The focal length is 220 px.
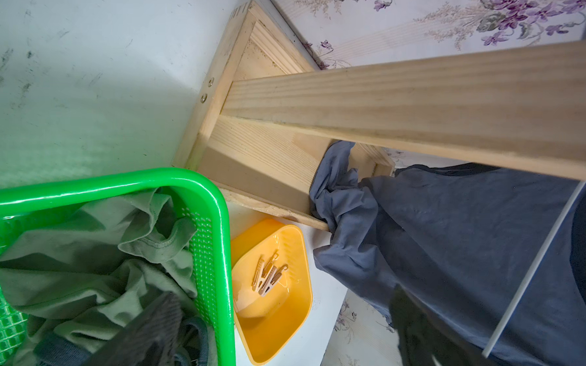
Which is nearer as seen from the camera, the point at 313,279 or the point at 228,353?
the point at 228,353

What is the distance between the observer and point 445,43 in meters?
0.325

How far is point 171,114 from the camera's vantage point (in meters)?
0.280

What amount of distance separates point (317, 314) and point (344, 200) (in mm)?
360

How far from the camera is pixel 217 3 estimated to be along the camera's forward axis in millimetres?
289

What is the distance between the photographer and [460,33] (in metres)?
0.307

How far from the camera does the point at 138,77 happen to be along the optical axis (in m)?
0.249

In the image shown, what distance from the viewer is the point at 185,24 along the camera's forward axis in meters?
0.270

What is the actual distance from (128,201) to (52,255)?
117 millimetres

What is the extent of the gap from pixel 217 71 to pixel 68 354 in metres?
0.306

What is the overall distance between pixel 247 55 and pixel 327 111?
233mm

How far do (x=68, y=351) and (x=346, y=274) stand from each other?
1.391 feet

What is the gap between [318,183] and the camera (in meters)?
0.502

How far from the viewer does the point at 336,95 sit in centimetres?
15.6

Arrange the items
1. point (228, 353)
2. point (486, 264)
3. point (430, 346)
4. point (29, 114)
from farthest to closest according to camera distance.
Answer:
point (486, 264), point (228, 353), point (29, 114), point (430, 346)

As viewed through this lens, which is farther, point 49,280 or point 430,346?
point 49,280

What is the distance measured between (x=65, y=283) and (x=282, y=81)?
0.285 meters

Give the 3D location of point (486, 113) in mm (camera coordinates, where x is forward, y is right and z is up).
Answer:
(97, 84, 29)

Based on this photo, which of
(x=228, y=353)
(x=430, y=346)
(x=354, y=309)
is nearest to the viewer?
(x=430, y=346)

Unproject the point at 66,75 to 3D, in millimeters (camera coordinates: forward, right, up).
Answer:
(211, -226, 101)

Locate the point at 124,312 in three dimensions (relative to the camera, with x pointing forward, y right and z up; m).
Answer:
(0.231, -0.178, -0.127)

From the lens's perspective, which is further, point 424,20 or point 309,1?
point 309,1

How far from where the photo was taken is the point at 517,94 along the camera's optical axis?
0.092 m
